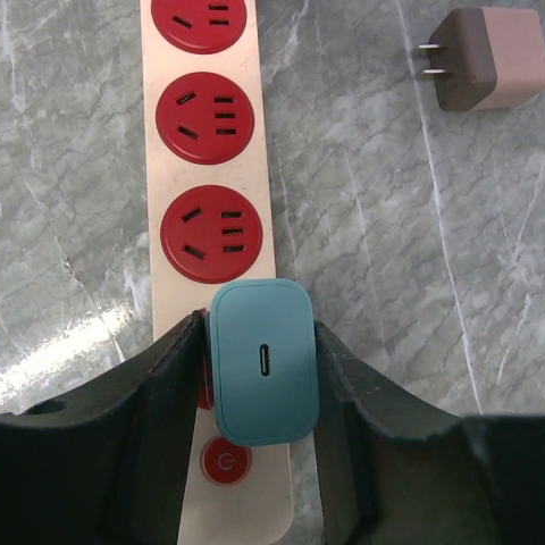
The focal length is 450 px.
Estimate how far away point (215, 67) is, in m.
0.170
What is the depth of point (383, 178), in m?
0.209
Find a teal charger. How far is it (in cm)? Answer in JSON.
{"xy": [263, 376], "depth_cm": 12.4}
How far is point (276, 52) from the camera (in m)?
0.208
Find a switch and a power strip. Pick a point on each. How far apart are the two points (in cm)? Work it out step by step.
Switch: pixel (226, 462), depth ≈ 15.4 cm
Power strip: pixel (206, 170), depth ≈ 16.6 cm
Difference in the image plane ≈ 10.4 cm
Depth difference = 16.6 − 15.4 = 1.2 cm
Straight-line distance = √(difference in the image plane² + depth difference²) = √(10.4² + 1.2²) = 10.5 cm
